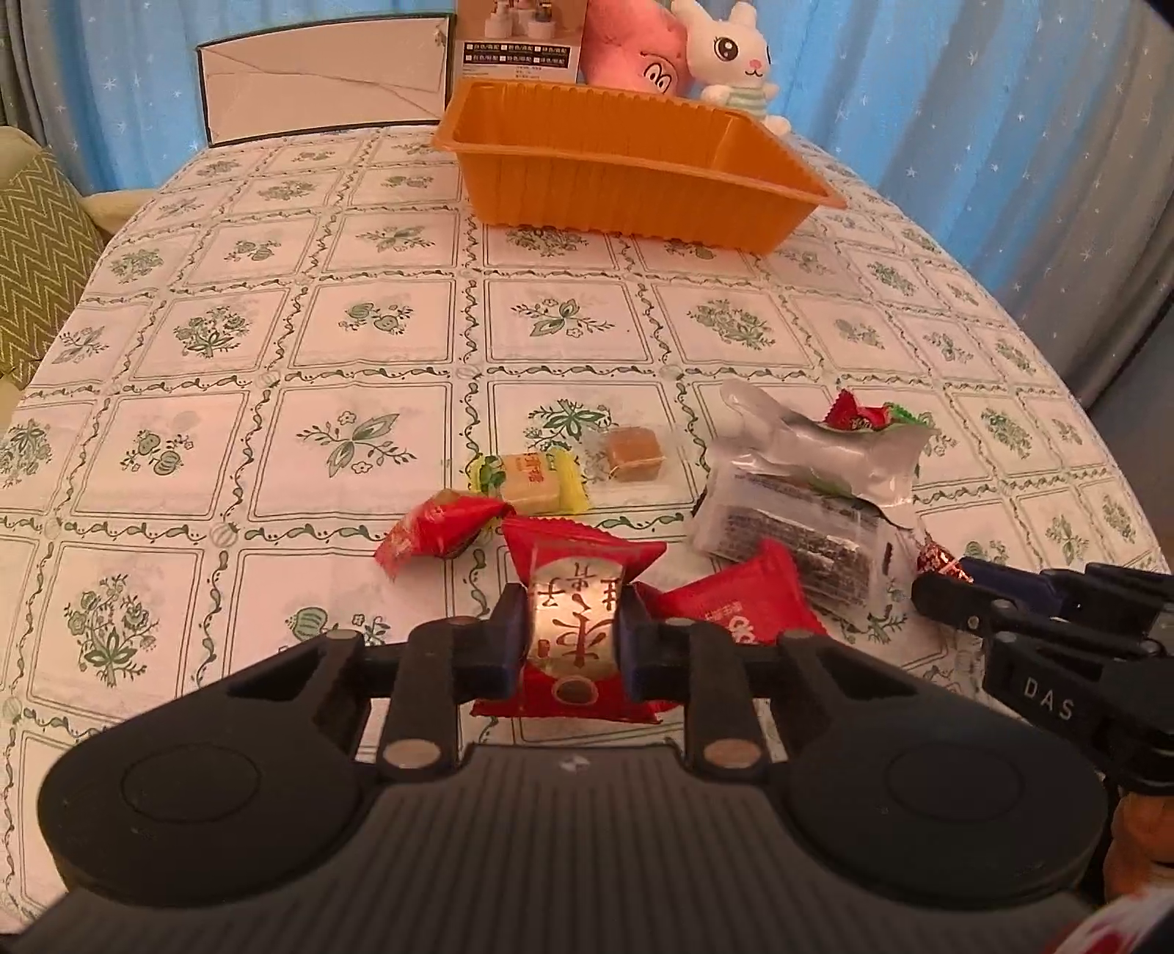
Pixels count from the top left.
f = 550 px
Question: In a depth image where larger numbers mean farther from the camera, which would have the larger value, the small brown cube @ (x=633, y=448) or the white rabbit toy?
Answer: the white rabbit toy

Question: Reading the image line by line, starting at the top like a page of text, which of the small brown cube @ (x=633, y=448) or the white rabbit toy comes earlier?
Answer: the white rabbit toy

